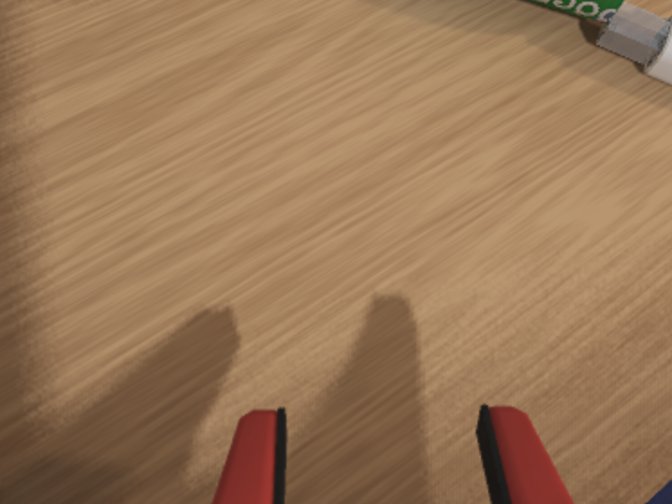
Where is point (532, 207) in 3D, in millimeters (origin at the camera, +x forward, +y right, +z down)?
(175, 47, -11)

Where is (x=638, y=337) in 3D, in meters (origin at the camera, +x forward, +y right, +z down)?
(0.166, 0.068, 0.019)

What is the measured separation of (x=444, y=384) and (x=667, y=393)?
0.165 feet

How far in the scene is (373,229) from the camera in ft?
0.550

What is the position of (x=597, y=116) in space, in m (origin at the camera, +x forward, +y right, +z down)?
(0.188, 0.068, -0.036)

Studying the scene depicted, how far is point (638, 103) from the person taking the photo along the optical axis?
0.191m

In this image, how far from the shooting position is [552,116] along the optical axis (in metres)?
0.186

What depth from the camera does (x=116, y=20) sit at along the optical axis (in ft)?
0.590

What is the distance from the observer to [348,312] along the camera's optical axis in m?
0.159

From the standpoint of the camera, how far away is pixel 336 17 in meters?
0.189

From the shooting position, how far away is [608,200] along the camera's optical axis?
179 mm

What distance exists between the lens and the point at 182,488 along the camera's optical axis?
142mm

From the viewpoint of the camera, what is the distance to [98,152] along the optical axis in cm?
16.6
